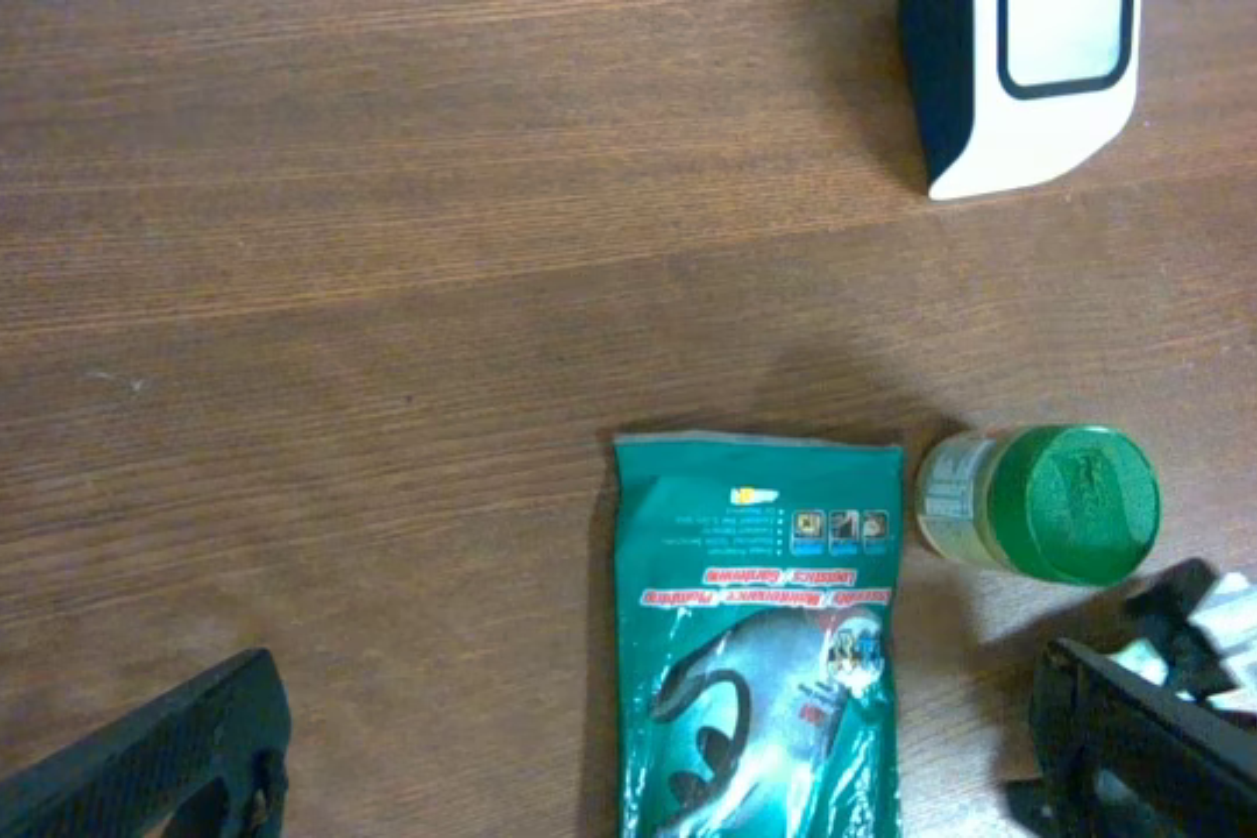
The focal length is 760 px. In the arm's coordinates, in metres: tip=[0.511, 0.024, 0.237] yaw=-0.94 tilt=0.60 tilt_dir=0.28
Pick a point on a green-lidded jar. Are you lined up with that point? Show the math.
Green-lidded jar: pixel (1037, 496)
Where the gripper would land, going straight down: (536, 549)
Offset right in the picture ≈ 0.191 m
Offset up in the picture ≈ 0.024 m
Picture right, in the arm's axes = (cos(yaw), sin(yaw)) = (cos(-0.94), sin(-0.94)) = (0.590, -0.808)
Picture up, in the arm's axes = (-sin(yaw), cos(yaw)) = (0.808, 0.590)
Move = offset right × picture right + offset up × picture up = 0.191 × (0.590, -0.808) + 0.024 × (0.808, 0.590) = (0.132, -0.140) m
New position = tip + move = (0.511, 0.024) + (0.132, -0.140) = (0.643, -0.116) m
Distance to move = √(0.132² + (-0.140)²) = 0.192 m
Lined up (within 0.02 m)? 0.192 ≥ 0.02, so no
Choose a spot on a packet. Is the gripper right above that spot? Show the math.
Packet: pixel (762, 515)
Where the gripper would land, going straight down: (536, 549)
Offset right in the picture ≈ 0.099 m
Offset up in the picture ≈ 0.015 m
Picture right, in the arm's axes = (cos(yaw), sin(yaw)) = (cos(-0.94), sin(-0.94)) = (0.590, -0.808)
Picture up, in the arm's axes = (-sin(yaw), cos(yaw)) = (0.808, 0.590)
Move = offset right × picture right + offset up × picture up = 0.099 × (0.590, -0.808) + 0.015 × (0.808, 0.590) = (0.071, -0.071) m
New position = tip + move = (0.511, 0.024) + (0.071, -0.071) = (0.582, -0.047) m
Distance to move = √(0.071² + (-0.071)²) = 0.100 m
Lined up (within 0.02 m)? 0.100 ≥ 0.02, so no
